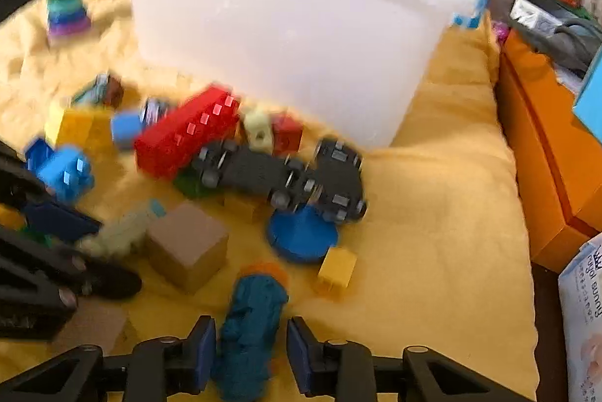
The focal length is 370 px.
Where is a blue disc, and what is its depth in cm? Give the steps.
Position in the image: (300, 236)
Edge pixels: (273, 213), (325, 255)
Size in pixels = √((325 - 273)² + (255 - 213)²) = 67 px
True size ≈ 3.5 cm
Depth = focal length × true size / size in pixels = 370 × 3.5 / 67 = 19.3 cm
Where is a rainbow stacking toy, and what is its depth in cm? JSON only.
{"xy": [68, 19], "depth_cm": 30.2}
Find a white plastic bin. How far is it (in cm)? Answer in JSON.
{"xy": [322, 16], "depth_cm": 18.0}
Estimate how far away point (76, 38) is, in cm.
31.8
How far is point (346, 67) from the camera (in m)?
0.200
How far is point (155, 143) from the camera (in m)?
0.172
